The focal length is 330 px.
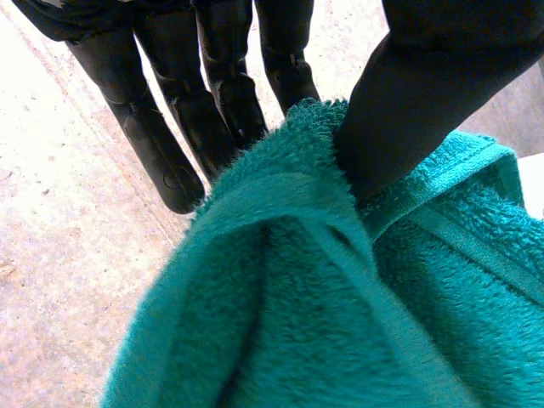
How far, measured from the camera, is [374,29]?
0.984 metres

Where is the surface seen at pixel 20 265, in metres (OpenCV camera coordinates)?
(-0.418, 0.098, 0.549)

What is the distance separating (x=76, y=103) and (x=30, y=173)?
0.505 ft

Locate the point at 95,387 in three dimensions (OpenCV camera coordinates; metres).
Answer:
(-0.305, 0.311, 0.569)

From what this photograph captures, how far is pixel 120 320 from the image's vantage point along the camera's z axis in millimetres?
599

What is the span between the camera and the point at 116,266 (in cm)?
60.9

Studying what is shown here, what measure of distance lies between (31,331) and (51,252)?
5.13 inches

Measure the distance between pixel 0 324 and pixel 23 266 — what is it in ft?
0.305

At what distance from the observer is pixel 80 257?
58.7 cm

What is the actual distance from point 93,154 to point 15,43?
234 mm

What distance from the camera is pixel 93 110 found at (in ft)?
2.069

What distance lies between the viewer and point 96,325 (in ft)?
1.910

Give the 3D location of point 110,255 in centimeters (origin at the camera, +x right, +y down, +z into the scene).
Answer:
(-29.6, 8.9, 60.8)

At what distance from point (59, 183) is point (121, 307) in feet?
0.816

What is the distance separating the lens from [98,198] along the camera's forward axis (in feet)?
2.011

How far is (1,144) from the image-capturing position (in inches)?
22.10

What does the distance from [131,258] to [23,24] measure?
18.62 inches

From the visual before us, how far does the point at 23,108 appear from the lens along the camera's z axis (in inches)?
22.95
